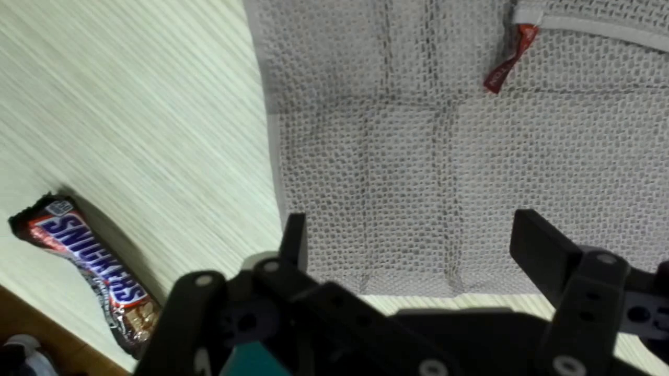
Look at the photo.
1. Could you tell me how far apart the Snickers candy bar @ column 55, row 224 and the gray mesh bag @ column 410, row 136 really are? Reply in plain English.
Straight-line distance, the Snickers candy bar @ column 55, row 224 to the gray mesh bag @ column 410, row 136: 225 mm.
